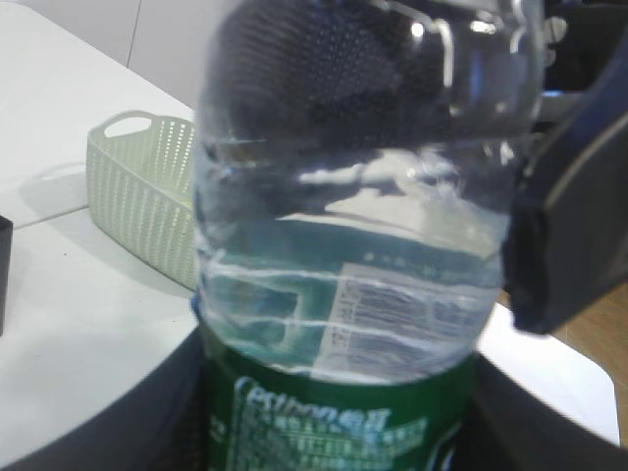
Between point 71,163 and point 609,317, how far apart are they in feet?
8.80

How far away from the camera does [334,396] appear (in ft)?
0.21

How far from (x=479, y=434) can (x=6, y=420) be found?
1.109ft

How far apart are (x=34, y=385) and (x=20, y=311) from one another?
2.81 inches

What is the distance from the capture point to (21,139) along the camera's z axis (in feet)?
1.88

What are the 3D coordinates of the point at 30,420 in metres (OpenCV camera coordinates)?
(-0.185, 0.131, 0.317)

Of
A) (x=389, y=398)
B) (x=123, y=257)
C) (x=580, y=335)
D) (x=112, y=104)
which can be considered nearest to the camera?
(x=389, y=398)

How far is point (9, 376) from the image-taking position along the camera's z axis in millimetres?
336

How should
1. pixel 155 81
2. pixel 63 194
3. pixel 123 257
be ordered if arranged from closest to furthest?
1. pixel 123 257
2. pixel 63 194
3. pixel 155 81

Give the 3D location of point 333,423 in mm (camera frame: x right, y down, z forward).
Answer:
(2, 27, 64)

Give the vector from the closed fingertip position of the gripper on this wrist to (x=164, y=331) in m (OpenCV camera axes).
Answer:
(-0.132, 0.064, 0.298)

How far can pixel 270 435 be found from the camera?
0.224ft

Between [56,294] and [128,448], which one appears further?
[56,294]

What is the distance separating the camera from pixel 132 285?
0.45 m

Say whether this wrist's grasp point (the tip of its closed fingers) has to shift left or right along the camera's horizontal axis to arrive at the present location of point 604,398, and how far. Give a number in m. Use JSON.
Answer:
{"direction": "right", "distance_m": 0.352}

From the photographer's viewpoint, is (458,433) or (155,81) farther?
(155,81)

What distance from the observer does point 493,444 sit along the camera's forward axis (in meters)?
0.07

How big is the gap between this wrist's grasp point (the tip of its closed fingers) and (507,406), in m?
0.05

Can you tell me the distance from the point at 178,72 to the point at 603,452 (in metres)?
1.43

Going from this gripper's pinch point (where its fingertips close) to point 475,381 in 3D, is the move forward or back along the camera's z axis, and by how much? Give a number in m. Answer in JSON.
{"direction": "back", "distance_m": 0.034}

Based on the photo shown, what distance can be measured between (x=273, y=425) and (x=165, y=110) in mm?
792

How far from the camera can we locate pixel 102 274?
446 mm

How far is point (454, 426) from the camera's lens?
3.22 inches

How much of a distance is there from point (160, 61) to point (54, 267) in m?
0.99

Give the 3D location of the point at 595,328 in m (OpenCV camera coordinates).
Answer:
(1.330, 0.514, 2.316)

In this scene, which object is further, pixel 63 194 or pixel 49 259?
pixel 63 194

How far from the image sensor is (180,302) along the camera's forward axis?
17.80 inches
